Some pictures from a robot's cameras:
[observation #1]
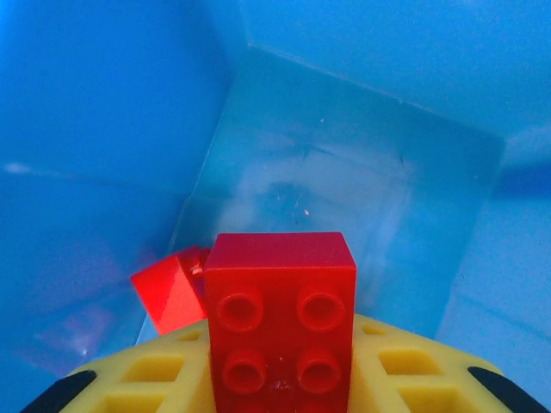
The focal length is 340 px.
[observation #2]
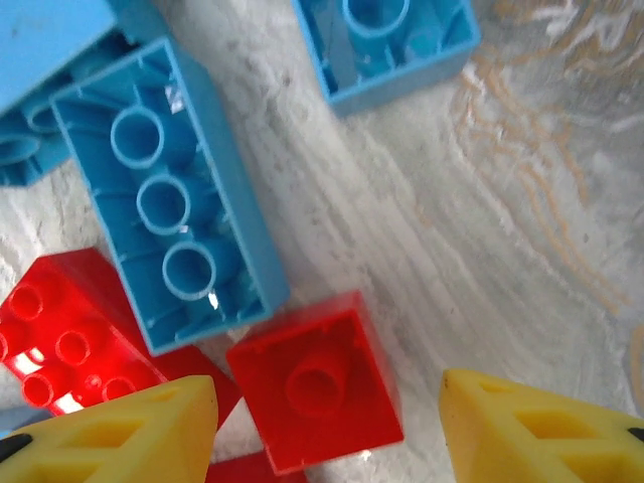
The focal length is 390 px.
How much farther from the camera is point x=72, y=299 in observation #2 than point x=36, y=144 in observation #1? 3.0 centimetres
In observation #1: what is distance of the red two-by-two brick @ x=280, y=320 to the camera about 6.8 centimetres
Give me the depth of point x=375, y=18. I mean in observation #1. about 11.2 centimetres
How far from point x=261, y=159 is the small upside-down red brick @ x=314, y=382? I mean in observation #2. about 5.9 centimetres
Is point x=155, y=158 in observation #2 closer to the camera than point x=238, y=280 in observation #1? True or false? false
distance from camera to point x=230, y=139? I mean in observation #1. about 15.4 centimetres
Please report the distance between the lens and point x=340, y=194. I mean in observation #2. about 10.4 centimetres
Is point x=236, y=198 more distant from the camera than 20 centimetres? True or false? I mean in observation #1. false
